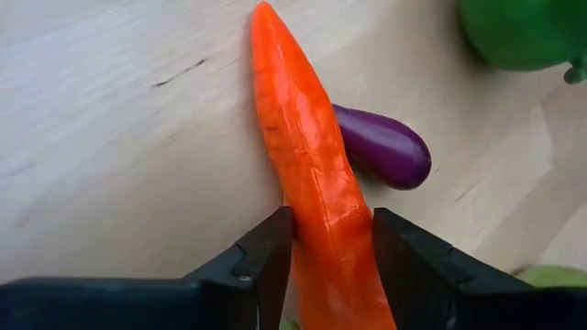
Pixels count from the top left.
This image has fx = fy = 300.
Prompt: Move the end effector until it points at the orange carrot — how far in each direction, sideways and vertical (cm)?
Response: Left by 0.5 centimetres / up by 2.3 centimetres

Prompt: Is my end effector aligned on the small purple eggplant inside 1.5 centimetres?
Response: Nope

